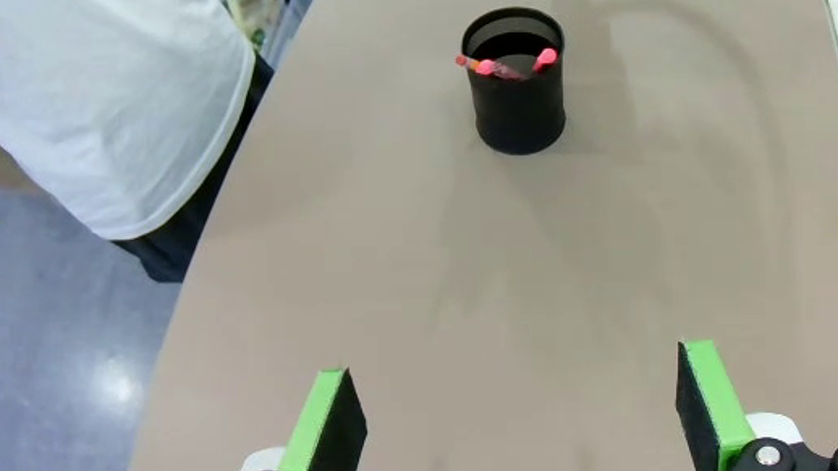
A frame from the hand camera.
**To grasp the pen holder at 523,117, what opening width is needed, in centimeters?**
I'd put it at 7 centimeters.

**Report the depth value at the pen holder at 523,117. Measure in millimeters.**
Depth: 473 millimeters.

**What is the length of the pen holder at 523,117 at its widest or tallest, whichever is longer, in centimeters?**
12 centimeters or so.

